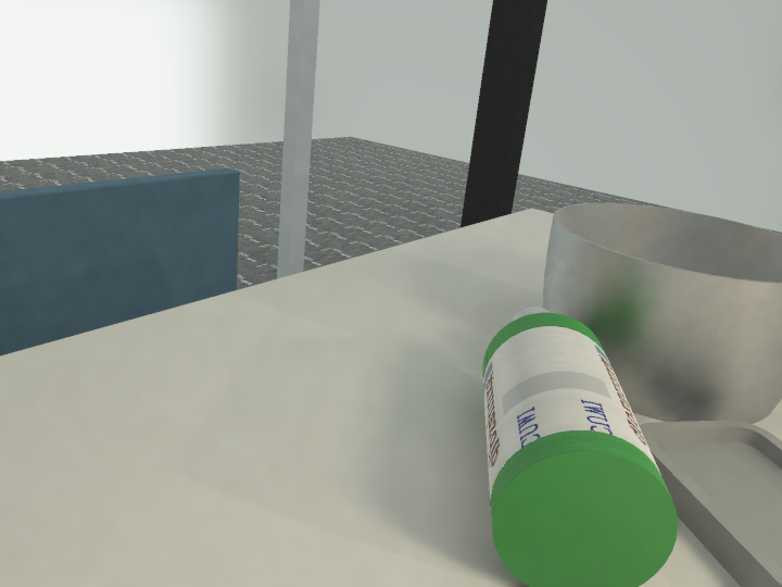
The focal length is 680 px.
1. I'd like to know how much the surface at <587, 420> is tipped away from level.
2°
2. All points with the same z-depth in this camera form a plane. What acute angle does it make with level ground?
69°
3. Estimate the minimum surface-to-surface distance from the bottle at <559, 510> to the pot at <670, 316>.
5 mm
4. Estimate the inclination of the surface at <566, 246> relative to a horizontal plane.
89°
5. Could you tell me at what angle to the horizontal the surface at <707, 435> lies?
90°
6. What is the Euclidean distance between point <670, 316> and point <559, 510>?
174 mm
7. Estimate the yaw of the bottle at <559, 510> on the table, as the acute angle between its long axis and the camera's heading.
3°
